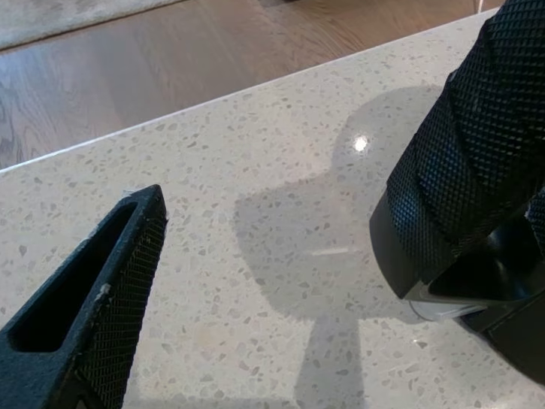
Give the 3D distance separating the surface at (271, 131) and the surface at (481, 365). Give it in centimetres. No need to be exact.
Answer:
Approx. 16 cm.
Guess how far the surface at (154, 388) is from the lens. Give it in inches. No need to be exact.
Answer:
Approx. 8 in.
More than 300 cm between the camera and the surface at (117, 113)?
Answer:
No.
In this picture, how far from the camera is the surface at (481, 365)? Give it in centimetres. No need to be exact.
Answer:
Approx. 21 cm.
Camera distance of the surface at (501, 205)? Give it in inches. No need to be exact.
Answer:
Approx. 4 in.
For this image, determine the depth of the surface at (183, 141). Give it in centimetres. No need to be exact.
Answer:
Approx. 26 cm.
